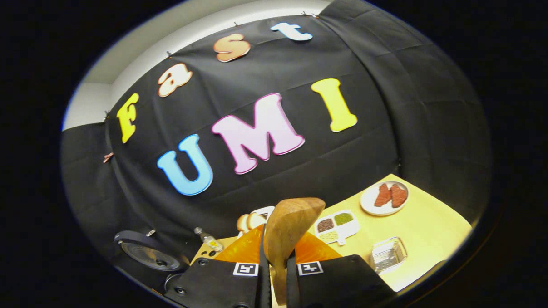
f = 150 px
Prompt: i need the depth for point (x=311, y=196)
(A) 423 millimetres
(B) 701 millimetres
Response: B

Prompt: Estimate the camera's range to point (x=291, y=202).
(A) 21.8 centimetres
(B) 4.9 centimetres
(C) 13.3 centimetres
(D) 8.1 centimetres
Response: D

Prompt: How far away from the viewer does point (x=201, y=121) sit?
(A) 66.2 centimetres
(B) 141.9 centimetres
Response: A

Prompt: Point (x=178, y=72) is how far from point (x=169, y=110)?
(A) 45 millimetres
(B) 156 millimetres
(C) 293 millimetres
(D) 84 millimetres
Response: C

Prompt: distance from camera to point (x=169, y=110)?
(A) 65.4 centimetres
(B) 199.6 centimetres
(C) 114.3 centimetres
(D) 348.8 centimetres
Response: A

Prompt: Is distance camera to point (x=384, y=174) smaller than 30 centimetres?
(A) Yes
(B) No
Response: B

